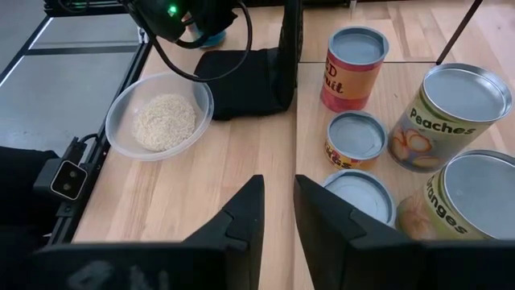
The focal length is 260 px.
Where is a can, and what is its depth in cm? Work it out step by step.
Pixel: (462, 101)
Endpoints: (420, 85), (468, 144)
Span in pixels = √((468 − 420)² + (144 − 85)²) = 76 px
True span ≈ 6.7 cm
Depth = focal length × true span / span in pixels = 260 × 6.7 / 76 = 22.9 cm
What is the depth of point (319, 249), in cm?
7.8
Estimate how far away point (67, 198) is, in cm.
34.2
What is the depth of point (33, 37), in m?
2.135
